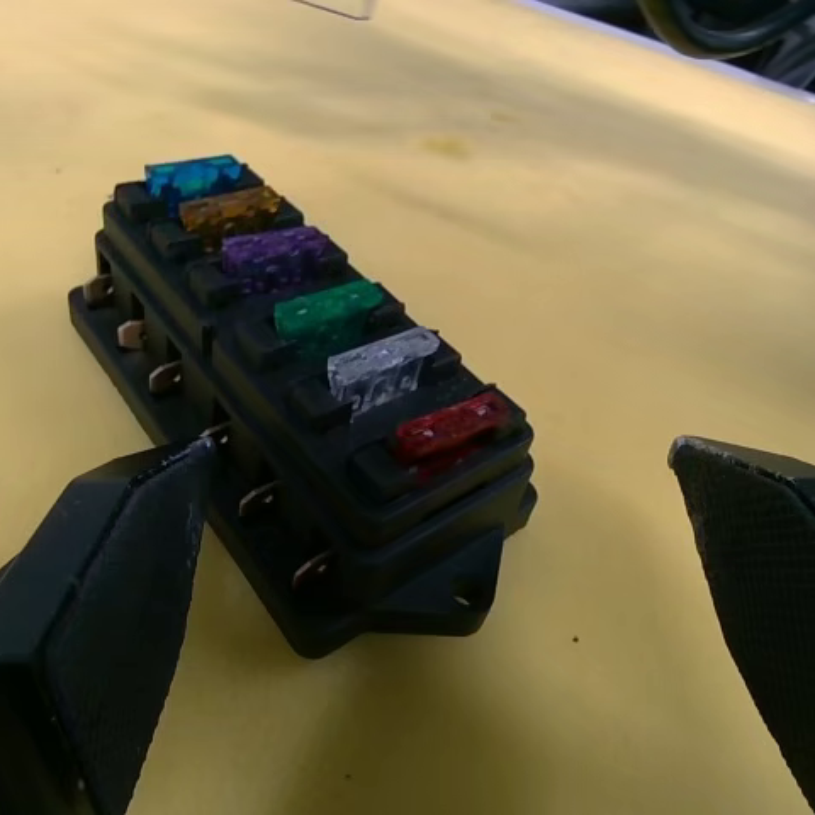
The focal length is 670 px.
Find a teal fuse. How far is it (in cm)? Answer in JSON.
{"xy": [172, 182], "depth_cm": 13.9}
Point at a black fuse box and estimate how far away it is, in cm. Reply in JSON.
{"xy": [354, 539], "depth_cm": 9.8}
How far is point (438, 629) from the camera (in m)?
0.111
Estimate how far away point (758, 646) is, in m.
0.079
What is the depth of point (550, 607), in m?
0.122
